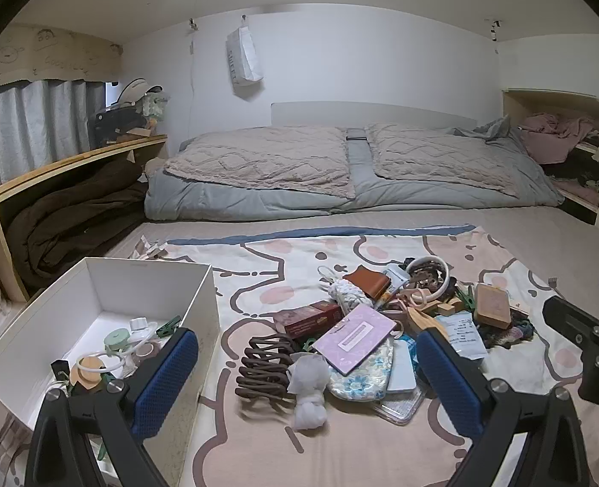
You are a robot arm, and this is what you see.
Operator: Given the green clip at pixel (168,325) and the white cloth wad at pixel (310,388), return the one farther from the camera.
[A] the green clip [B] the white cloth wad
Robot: A
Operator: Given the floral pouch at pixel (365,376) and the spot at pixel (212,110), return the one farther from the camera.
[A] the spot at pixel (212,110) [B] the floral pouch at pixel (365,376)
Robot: A
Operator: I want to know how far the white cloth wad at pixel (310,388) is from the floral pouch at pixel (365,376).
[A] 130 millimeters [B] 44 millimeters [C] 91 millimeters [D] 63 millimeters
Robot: D
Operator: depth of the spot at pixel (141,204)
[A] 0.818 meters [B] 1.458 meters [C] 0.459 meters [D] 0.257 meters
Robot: A
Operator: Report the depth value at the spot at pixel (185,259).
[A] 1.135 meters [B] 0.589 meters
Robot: B
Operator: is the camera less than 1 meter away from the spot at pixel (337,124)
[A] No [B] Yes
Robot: A
